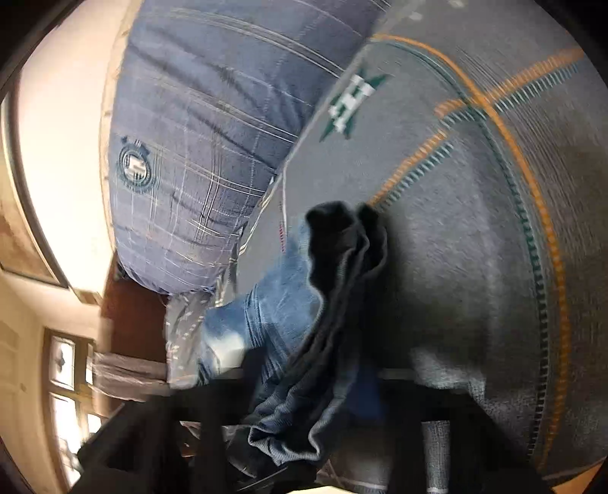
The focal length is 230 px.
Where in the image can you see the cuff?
(342,266)

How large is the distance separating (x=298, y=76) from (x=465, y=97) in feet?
0.95

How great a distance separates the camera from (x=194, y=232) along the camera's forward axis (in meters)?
0.55

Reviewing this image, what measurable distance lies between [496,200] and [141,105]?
55.7cm

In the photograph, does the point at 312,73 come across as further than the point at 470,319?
Yes

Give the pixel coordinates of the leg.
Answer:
(281, 304)

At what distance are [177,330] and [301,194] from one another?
0.73 meters

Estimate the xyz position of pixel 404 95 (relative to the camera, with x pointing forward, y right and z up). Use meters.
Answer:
(0.122, 0.069, 0.121)

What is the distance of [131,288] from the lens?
84.0 cm

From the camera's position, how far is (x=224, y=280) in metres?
0.63

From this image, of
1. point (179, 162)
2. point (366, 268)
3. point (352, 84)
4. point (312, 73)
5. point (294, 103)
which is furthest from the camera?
point (179, 162)

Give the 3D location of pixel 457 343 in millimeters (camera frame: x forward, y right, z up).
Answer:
(82, 65, -33)

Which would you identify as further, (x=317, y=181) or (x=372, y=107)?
(x=317, y=181)

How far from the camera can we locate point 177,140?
361 millimetres

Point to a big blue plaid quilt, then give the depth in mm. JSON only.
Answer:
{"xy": [212, 132], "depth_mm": 349}

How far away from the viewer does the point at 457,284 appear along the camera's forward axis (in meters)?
0.09

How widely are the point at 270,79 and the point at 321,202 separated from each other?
249 millimetres

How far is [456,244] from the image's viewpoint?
89 mm

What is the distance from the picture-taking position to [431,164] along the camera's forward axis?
0.10 metres

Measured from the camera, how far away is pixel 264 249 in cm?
33.3
